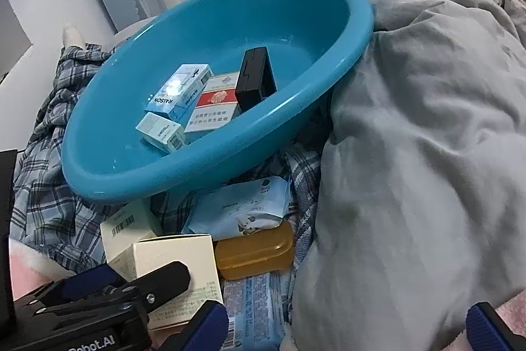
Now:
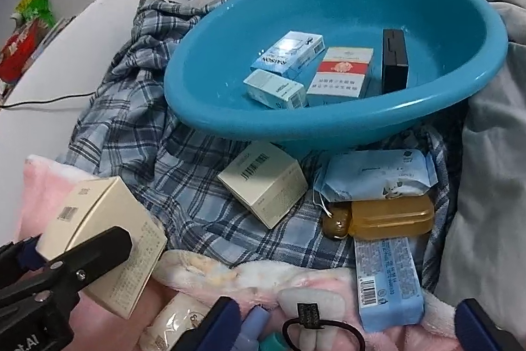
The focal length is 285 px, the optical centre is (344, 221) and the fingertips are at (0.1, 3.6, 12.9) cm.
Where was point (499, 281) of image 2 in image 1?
[335, 326]
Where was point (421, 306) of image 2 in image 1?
[274, 348]
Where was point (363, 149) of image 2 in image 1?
[233, 182]
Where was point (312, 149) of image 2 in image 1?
[191, 189]
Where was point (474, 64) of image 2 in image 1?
[321, 66]
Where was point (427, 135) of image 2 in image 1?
[286, 158]
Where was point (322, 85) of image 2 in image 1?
[197, 121]
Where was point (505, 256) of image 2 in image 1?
[339, 298]
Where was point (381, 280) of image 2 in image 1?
[239, 321]
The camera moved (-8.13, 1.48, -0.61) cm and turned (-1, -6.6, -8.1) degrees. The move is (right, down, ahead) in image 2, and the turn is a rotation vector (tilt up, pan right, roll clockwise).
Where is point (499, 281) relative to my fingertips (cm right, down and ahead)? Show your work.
In image 1: (335, 326)
Lens distortion: too large to triangulate
Depth ≈ 13.8 cm
Right of the camera ≈ 8.6 cm
Down from the camera ≈ 3.3 cm
From the fingertips = (right, down, depth) - fingertips = (8.6, 3.3, 13.8) - (0.1, 3.6, 12.9) = (8.5, -0.3, 0.9) cm
Between the fingers? no
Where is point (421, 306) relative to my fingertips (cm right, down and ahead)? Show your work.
In image 1: (274, 348)
Lens distortion: too large to triangulate
Depth ≈ 16.6 cm
Right of the camera ≈ 4.7 cm
Down from the camera ≈ 5.3 cm
From the fingertips = (right, down, depth) - fingertips = (4.7, 5.3, 16.6) - (0.1, 3.6, 12.9) = (4.6, 1.7, 3.7) cm
Between the fingers? no
